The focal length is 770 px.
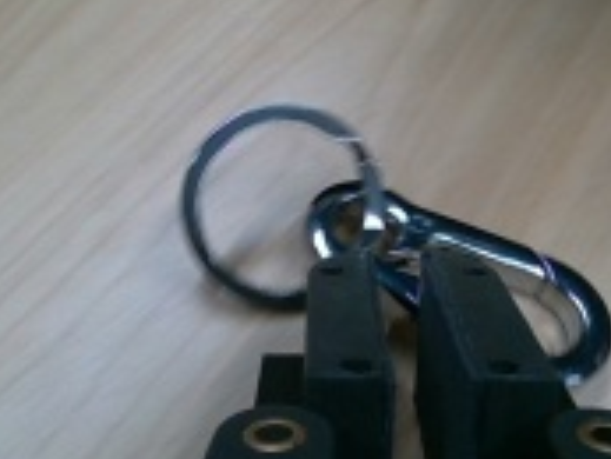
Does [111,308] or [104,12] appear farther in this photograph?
[104,12]

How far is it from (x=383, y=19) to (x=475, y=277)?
7.5cm

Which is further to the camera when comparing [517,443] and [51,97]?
[51,97]

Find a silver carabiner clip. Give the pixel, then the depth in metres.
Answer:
(538,287), 0.110 metres

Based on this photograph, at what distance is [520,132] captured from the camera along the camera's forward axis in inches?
5.31

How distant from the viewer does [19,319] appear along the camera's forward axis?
0.114m

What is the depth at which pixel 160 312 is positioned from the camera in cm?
11.5

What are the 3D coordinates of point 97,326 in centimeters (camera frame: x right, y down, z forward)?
(-3.1, 1.4, 11.3)

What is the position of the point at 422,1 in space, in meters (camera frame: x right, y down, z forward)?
(0.023, -0.044, 0.150)

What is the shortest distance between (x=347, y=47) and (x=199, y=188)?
0.133 ft

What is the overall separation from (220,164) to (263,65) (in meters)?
0.023

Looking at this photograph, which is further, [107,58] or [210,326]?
[107,58]

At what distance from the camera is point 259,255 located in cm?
12.0

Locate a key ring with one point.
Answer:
[252, 203]

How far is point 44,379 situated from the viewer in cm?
10.9

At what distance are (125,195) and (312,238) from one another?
1.31 inches

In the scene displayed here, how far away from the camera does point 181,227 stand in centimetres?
12.2

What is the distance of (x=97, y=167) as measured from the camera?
0.420 feet

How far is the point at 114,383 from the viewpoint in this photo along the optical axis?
109 millimetres
